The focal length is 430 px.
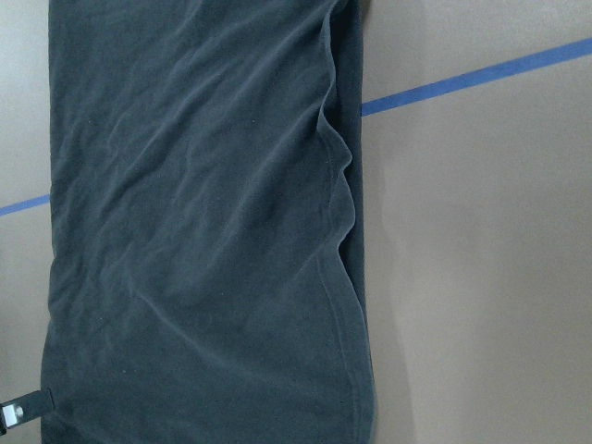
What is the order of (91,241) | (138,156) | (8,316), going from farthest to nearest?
1. (8,316)
2. (91,241)
3. (138,156)

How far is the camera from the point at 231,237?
1.172 ft

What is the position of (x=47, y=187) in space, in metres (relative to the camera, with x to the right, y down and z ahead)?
(-0.282, -0.038, 0.483)

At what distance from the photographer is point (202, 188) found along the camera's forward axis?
375 mm

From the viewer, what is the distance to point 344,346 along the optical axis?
1.026ft

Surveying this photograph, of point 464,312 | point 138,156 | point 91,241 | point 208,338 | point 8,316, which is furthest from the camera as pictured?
point 8,316

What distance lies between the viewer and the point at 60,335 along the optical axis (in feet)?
1.510

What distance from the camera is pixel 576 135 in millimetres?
258

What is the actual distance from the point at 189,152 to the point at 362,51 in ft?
0.560

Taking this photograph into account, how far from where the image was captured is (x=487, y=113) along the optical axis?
0.923ft

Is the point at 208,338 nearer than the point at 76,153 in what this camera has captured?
Yes

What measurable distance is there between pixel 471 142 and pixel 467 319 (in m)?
0.117

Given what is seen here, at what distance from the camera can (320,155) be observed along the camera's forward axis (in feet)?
1.081

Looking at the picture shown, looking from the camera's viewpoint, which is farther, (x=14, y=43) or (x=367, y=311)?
(x=14, y=43)

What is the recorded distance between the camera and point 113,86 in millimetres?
430

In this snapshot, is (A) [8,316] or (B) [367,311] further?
(A) [8,316]

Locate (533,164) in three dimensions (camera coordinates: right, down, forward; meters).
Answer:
(0.148, -0.035, 0.268)

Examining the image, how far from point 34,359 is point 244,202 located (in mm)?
337

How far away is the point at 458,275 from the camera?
0.939ft

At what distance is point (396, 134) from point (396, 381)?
0.578 ft

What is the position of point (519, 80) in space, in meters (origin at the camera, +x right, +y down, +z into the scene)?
(0.142, -0.090, 0.273)

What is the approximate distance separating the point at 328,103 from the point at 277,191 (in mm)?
80

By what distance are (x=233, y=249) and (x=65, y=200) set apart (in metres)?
0.228
